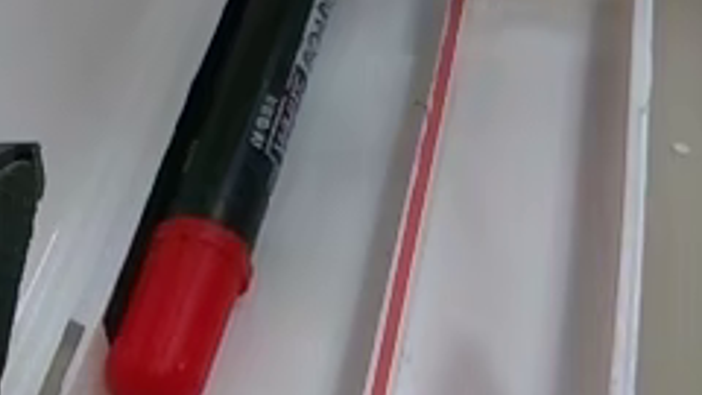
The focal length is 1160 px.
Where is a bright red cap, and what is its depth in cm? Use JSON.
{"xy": [197, 270], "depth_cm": 19.7}
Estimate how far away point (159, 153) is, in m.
0.230
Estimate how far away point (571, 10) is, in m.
0.247
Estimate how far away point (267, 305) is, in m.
0.210
